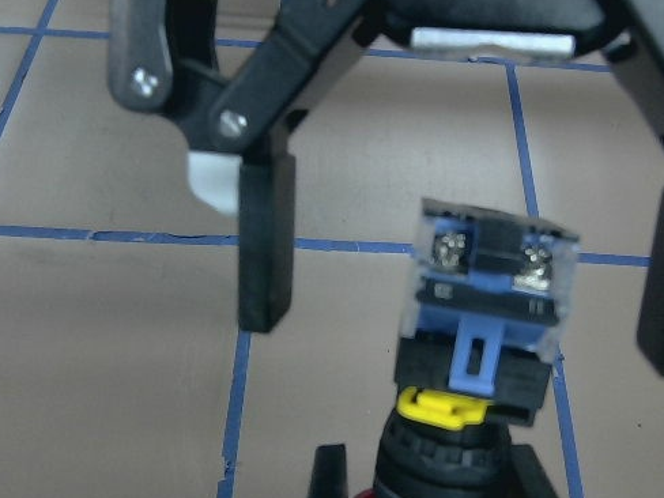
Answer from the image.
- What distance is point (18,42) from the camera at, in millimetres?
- Maybe 636 mm.
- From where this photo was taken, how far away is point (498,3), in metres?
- Looks like 0.12 m.
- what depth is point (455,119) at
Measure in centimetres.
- About 60 cm.
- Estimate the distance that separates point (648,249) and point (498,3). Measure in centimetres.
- Looks like 48 cm.
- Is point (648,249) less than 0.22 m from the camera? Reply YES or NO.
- NO
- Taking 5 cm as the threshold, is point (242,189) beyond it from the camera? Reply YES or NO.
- YES
